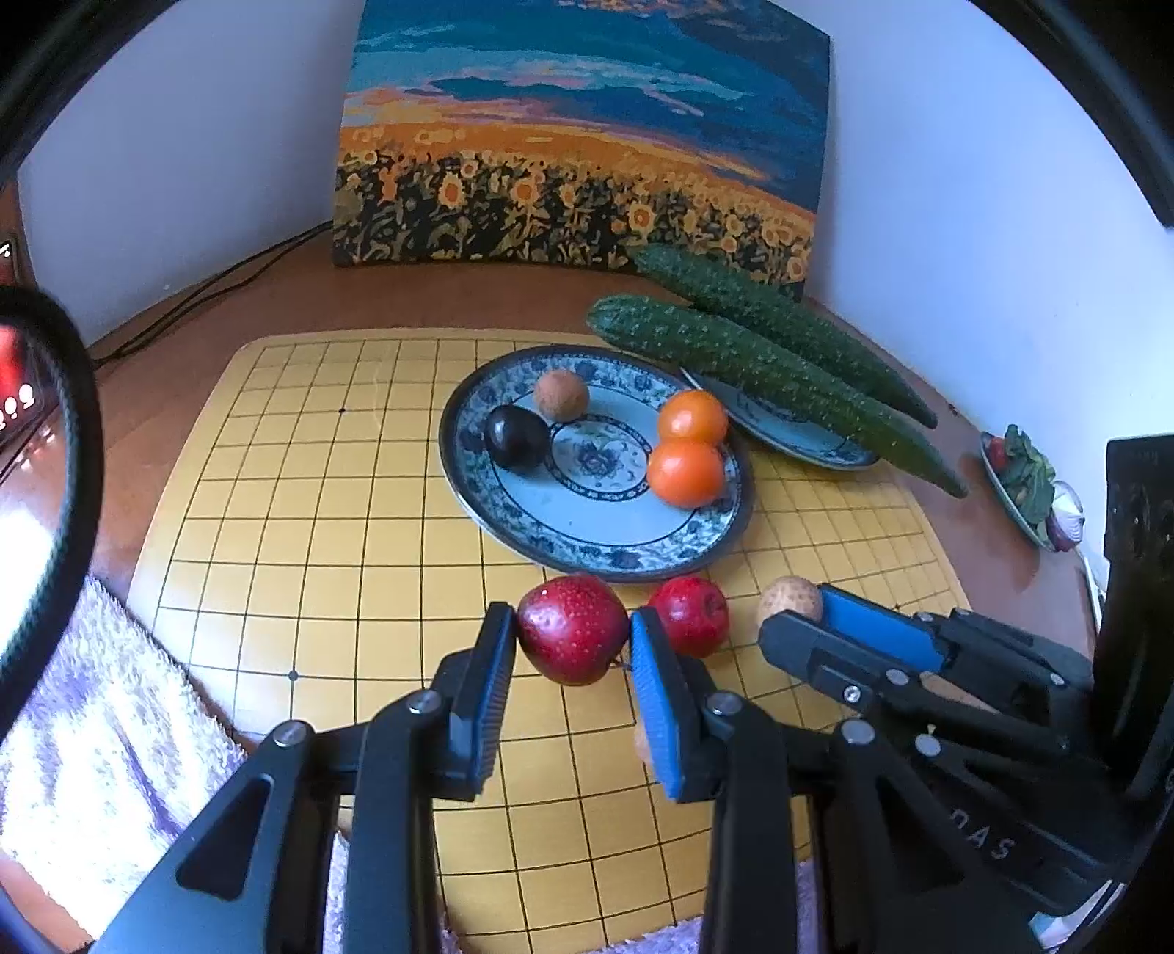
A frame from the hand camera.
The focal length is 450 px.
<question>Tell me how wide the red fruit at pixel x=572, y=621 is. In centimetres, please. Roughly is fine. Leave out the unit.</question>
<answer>3</answer>
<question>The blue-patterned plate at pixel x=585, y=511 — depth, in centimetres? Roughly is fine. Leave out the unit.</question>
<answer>19</answer>
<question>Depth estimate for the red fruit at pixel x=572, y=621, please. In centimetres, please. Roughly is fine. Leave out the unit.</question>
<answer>11</answer>
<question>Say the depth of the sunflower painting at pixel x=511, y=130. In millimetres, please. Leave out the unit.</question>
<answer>281</answer>
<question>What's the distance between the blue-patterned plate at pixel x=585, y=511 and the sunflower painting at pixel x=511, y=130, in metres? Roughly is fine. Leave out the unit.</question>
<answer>0.33</answer>
